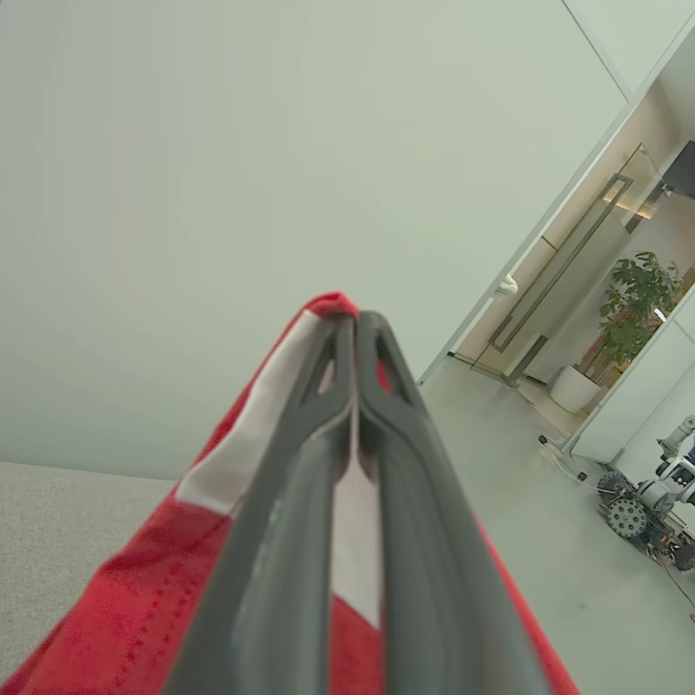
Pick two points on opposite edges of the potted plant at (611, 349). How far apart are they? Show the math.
Physical size ≈ 131.0 cm
Edge pixels: (582, 408), (657, 259)
Size in the image = √((657 − 582)² + (408 − 259)²) = 167 px
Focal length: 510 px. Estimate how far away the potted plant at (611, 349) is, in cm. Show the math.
Distance from the camera = focal length × physical size / size in the image = 510 × 131.0 / 167 = 400.1 cm
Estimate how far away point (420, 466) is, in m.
0.070
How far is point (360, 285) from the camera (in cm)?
89.7
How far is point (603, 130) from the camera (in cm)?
95.6
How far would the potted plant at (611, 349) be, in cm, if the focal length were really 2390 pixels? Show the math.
Distance from the camera = focal length × physical size / size in the image = 2390 × 131.0 / 167 = 1874.8 cm
